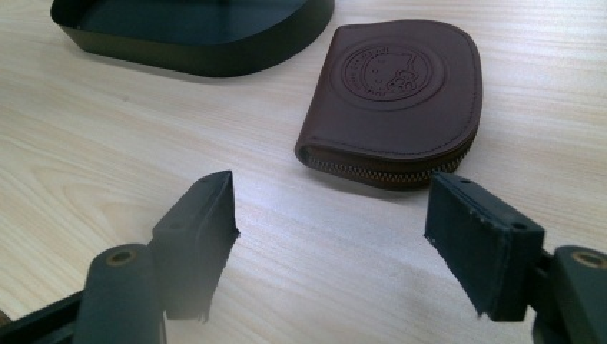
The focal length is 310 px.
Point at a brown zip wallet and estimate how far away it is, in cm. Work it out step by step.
Position in the image: (392, 101)
Edge pixels: (319, 77), (476, 126)
Span in the image = sqrt((476 - 319)^2 + (126 - 77)^2) = 164 px
Physical span ≈ 8.5 cm
Depth = focal length * physical span / span in the image = 310 * 8.5 / 164 = 16.1 cm
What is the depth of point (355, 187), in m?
0.165
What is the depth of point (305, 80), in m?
0.216
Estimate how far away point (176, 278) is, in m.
0.070
